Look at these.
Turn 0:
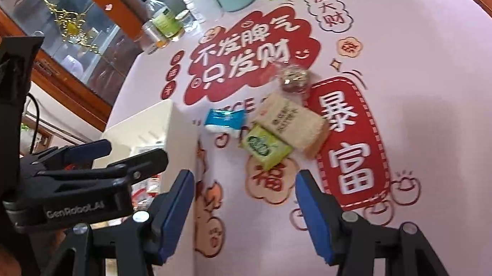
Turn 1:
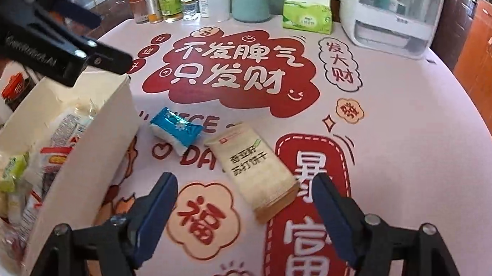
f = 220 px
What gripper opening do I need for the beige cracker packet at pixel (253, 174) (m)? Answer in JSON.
{"answer_m": 0.058}
